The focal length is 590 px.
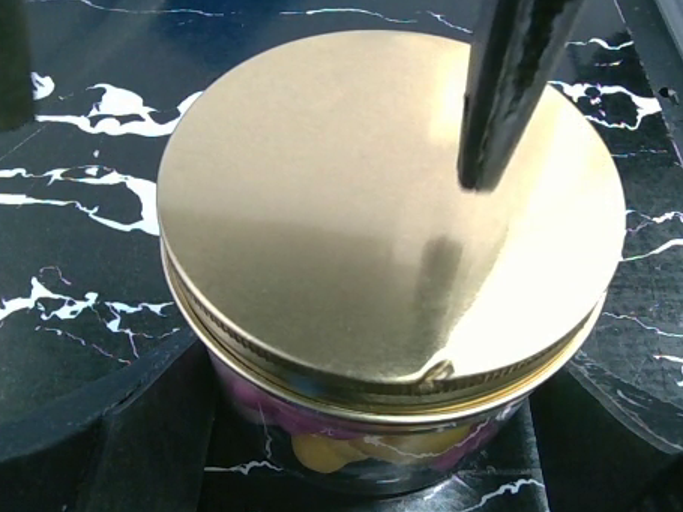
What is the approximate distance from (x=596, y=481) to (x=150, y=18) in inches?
8.64

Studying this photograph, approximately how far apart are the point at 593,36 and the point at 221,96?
0.195m

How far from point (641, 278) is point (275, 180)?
131 mm

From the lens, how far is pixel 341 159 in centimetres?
10.3

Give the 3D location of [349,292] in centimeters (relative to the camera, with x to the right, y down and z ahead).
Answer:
(0.1, 0.5, 8.9)

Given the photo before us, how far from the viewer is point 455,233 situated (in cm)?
9.5

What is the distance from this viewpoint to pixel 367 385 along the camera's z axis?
0.082 meters

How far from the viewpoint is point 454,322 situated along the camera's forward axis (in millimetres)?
86

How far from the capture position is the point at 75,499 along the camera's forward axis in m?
0.080

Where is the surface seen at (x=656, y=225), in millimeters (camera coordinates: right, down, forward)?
(106, -10, 188)

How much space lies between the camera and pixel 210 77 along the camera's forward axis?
214 mm

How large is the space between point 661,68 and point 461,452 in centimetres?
22.4

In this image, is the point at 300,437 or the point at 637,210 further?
the point at 637,210

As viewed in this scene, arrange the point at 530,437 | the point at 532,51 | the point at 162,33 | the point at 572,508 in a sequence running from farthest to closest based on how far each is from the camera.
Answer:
the point at 162,33
the point at 530,437
the point at 572,508
the point at 532,51

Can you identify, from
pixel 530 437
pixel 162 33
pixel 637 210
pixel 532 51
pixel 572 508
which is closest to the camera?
pixel 532 51

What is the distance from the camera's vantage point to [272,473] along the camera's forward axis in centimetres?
14.1

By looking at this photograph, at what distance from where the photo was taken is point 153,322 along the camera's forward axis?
16.1 cm

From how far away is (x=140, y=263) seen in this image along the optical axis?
0.560ft

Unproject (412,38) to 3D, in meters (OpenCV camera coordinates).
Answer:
(0.015, -0.046, 0.124)

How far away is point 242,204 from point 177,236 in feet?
0.037

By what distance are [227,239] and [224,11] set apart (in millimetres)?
172

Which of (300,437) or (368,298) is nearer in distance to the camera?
(368,298)

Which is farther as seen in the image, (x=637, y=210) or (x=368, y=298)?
(x=637, y=210)
